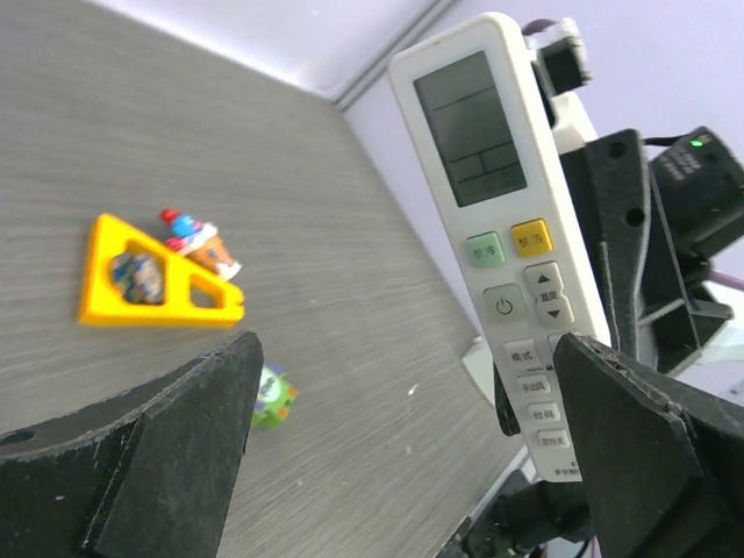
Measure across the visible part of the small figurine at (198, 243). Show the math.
True span: about 3.5 cm
Endpoints: (190, 258), (210, 223)
Apparent span = sqrt((210 - 190)^2 + (258 - 223)^2) = 40 px
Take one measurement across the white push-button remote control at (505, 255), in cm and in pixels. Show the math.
True span: about 3.6 cm
Endpoints: (461, 272), (579, 229)
Apparent span = sqrt((579 - 461)^2 + (272 - 229)^2) = 126 px
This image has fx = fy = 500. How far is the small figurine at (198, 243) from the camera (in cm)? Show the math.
Depth = focal length * true span / apparent span = 500 * 3.5 / 40 = 43.8 cm
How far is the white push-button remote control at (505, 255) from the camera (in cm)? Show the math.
Depth = focal length * true span / apparent span = 500 * 3.6 / 126 = 14.3 cm
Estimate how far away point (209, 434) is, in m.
0.107
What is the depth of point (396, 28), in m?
0.926
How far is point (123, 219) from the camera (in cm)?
42.3
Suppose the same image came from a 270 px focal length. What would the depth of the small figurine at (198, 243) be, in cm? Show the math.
Depth = focal length * true span / apparent span = 270 * 3.5 / 40 = 23.6 cm
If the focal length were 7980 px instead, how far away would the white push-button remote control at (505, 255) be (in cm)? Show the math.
Depth = focal length * true span / apparent span = 7980 * 3.6 / 126 = 228.0 cm
